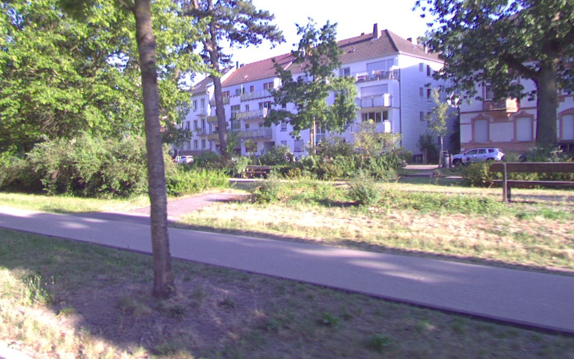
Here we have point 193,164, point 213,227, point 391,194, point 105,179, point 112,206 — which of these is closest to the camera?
point 213,227

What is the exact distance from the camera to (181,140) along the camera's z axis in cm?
4988

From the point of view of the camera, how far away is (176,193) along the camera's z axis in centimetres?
1324

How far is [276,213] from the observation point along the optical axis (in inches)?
384

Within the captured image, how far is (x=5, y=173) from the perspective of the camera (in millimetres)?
18194

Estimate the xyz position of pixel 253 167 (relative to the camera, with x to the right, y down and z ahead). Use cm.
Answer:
(-227, -76, 3102)

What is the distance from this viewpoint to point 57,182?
49.7 feet

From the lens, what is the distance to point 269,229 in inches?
346

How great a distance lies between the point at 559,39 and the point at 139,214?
23204mm

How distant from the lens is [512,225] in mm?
7570

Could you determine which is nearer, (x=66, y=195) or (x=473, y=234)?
(x=473, y=234)

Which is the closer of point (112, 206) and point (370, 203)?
point (370, 203)

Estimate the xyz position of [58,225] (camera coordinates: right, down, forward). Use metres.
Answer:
(-4.91, 0.96, 9.65)

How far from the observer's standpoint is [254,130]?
2628 inches

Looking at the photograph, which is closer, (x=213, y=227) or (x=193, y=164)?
(x=213, y=227)

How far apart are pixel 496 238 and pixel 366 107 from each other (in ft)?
151

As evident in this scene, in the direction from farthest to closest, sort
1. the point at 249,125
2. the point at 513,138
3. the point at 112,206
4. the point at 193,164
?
the point at 249,125
the point at 513,138
the point at 193,164
the point at 112,206

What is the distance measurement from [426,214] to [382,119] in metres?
44.9

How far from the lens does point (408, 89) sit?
53801 millimetres

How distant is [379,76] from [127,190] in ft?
142

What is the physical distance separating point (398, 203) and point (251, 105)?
58610mm

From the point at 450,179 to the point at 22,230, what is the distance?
16496 millimetres

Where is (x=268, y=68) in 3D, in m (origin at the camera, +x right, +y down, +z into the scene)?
(-2.78, -16.25, 69.84)
